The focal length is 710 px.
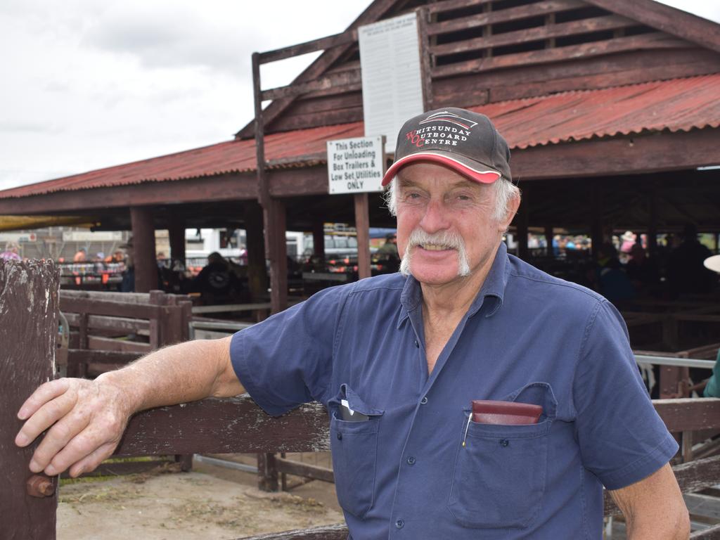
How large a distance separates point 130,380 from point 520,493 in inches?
36.3

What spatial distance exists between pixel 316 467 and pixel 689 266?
21.9ft

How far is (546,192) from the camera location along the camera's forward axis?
13.1m

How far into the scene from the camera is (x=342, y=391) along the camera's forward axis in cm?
183

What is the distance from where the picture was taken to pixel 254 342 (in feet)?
6.28

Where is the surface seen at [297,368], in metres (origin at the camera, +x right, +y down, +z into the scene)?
(-0.17, 0.26, 1.89)

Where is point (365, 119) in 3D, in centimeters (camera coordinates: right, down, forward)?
(5, -149, 699)

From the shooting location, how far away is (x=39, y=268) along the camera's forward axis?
58.0 inches

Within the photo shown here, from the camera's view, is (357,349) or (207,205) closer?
(357,349)

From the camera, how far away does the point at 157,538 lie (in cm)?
534

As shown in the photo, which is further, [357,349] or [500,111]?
[500,111]

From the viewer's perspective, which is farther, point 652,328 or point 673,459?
point 652,328

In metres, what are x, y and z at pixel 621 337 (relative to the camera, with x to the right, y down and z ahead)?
(0.59, 0.15, 1.61)

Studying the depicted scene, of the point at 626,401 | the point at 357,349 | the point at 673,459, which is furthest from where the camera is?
the point at 673,459

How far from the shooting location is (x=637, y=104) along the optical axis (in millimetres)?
7180

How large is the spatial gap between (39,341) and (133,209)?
954cm

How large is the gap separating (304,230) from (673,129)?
20.1 metres

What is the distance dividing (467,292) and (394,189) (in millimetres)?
359

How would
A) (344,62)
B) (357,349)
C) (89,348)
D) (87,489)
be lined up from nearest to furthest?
(357,349), (87,489), (89,348), (344,62)

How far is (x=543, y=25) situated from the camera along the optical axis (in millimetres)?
9727

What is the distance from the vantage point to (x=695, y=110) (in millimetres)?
6129

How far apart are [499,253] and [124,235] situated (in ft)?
144

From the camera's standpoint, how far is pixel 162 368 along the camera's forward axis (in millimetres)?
1750
